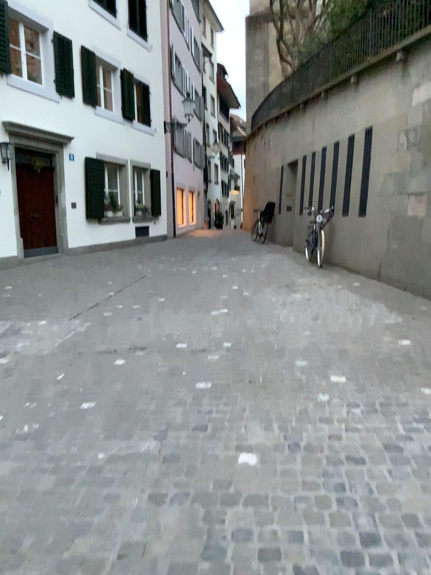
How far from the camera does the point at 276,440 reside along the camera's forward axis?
264 centimetres

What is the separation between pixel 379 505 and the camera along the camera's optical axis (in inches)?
80.3

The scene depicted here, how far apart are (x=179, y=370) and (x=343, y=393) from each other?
131cm

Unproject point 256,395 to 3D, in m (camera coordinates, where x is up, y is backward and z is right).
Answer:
(-0.79, -3.29, 0.29)

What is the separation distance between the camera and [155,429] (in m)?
2.83

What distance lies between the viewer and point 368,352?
4133mm

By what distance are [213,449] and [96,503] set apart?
2.24 ft

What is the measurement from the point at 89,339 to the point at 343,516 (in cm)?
347

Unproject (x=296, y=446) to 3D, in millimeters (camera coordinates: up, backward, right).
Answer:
(-889, -2559, 438)

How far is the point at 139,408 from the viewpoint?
3133mm

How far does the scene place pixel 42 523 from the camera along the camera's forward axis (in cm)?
200

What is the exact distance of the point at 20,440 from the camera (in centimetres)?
279

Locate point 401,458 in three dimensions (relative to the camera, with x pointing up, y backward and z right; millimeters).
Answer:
(-897, -2418, 949)

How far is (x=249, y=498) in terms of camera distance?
212cm

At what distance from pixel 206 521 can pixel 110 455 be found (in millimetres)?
773

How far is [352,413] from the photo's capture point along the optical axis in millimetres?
2959
